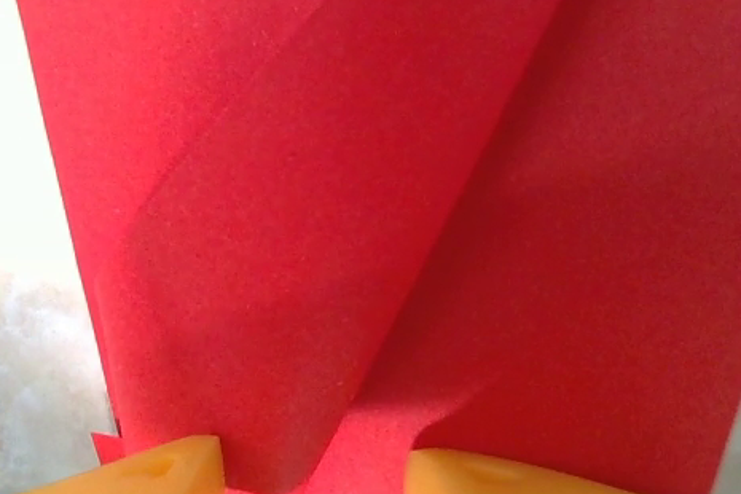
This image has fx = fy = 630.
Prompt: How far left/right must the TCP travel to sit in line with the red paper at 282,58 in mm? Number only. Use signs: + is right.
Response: -6

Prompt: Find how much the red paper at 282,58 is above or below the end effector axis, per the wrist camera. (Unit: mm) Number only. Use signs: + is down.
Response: -58

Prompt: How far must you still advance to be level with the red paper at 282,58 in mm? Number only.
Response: 8

